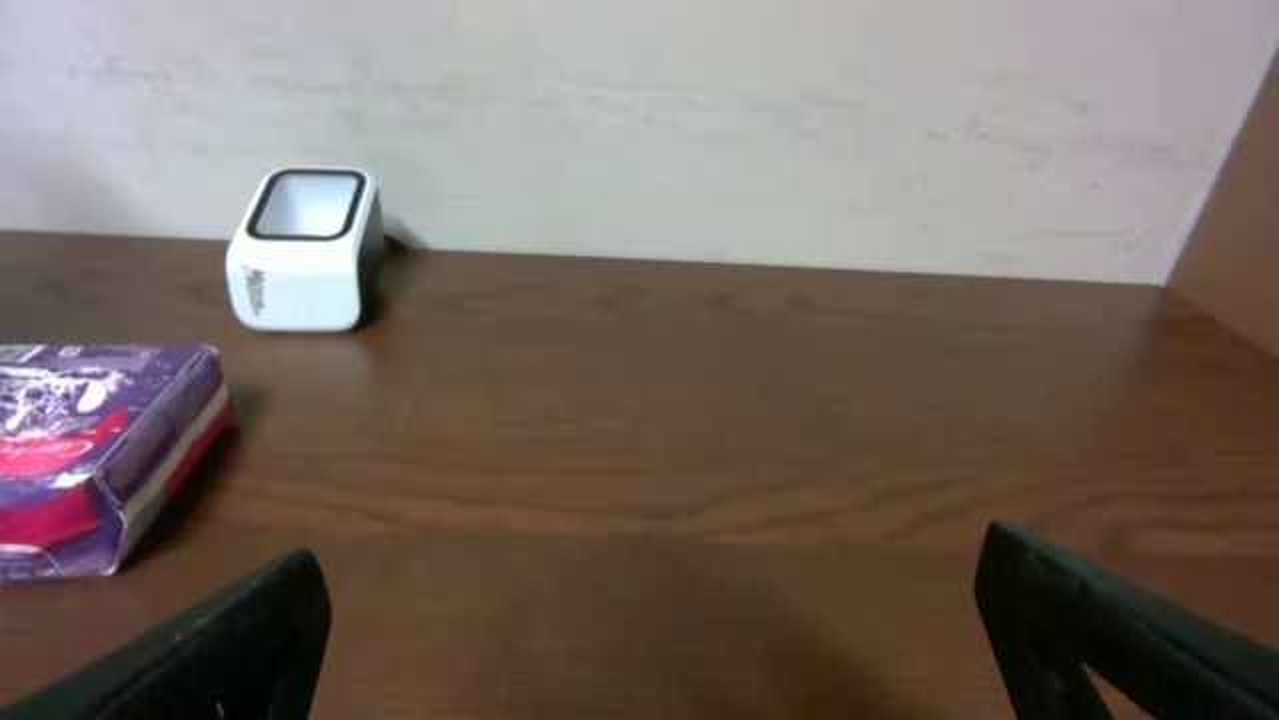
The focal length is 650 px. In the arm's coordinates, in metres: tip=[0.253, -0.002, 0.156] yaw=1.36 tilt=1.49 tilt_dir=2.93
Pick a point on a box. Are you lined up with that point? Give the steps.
Box: pixel (112, 409)
Going straight down, the gripper lands: below the image
Offset right in the image ≈ -0.231 m
Offset up in the image ≈ 0.175 m
Image right, in the arm's axes = (cos(yaw), sin(yaw)) = (cos(1.36), sin(1.36)) = (0.209, 0.978)
Image up, in the arm's axes = (-sin(yaw), cos(yaw)) = (-0.978, 0.209)
Move = offset right × image right + offset up × image up = -0.231 × (0.209, 0.978) + 0.175 × (-0.978, 0.209) = (-0.219, -0.189) m
New position = tip + move = (0.253, -0.002) + (-0.219, -0.189) = (0.034, -0.191) m
Length of the move = √((-0.219)² + (-0.189)²) = 0.289 m
Lined up (within 0.02 m)? 0.289 ≥ 0.02, so no
